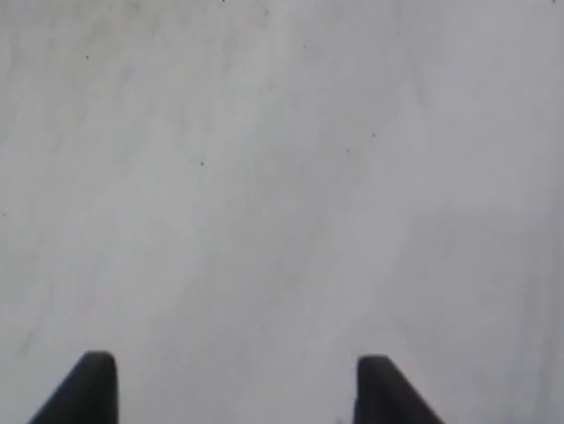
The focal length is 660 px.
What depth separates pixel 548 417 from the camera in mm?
148

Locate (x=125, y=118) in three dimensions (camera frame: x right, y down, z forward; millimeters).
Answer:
(-58, -34, 242)

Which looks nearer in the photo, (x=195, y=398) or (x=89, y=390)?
(x=89, y=390)

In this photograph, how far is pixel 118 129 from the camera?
0.791ft

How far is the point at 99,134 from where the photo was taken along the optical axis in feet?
0.805

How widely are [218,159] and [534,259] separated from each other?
3.94 inches

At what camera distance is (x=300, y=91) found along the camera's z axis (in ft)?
0.679

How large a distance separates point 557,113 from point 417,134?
0.034m

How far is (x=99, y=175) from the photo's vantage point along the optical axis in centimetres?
23.8

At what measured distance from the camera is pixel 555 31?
17.4 cm

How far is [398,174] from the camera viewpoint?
0.182 meters

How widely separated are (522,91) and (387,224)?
1.87 inches

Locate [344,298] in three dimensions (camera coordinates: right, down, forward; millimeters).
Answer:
(16, 23, 178)

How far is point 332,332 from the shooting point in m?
0.176

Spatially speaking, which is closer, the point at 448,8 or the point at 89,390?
the point at 89,390

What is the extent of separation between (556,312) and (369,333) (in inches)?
1.72

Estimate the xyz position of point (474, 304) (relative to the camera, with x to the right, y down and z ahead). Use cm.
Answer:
(4.5, 2.2, 16.2)

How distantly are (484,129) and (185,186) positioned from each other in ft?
0.309

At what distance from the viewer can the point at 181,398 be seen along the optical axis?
192 mm
